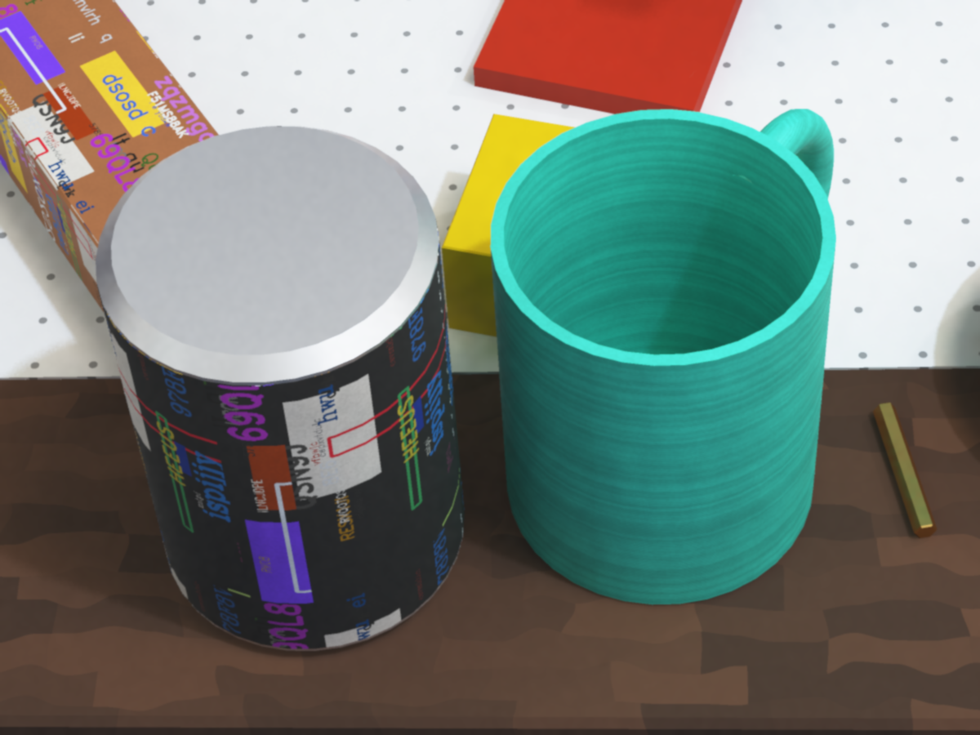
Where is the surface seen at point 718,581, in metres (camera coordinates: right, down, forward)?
(0.055, 0.051, 0.590)

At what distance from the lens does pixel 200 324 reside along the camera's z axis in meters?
0.513

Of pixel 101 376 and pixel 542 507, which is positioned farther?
pixel 101 376

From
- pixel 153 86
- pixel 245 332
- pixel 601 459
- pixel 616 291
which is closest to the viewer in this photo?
pixel 245 332

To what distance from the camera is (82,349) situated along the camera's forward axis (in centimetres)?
65.3

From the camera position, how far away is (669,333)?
62.9 cm

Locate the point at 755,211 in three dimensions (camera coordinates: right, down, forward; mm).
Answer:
(62, -37, 582)

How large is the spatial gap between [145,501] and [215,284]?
0.387 feet

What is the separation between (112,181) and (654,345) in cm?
14.7

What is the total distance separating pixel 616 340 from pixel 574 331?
1.5 cm

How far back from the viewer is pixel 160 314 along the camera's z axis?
1.691 feet

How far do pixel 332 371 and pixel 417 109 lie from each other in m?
0.208

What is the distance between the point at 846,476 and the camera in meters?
0.617

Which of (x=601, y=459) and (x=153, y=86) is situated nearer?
(x=601, y=459)

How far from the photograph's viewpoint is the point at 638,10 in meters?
0.715

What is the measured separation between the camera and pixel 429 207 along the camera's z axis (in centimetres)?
53.6

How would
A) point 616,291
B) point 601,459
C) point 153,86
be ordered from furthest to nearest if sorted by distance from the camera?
1. point 153,86
2. point 616,291
3. point 601,459

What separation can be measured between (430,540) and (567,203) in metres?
0.085

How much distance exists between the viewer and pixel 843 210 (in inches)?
26.46

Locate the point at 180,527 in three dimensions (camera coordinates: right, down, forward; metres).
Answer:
(-0.071, 0.037, 0.566)

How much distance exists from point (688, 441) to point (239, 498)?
0.099 m

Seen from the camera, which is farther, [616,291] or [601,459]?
[616,291]

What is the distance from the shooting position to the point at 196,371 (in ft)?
1.672
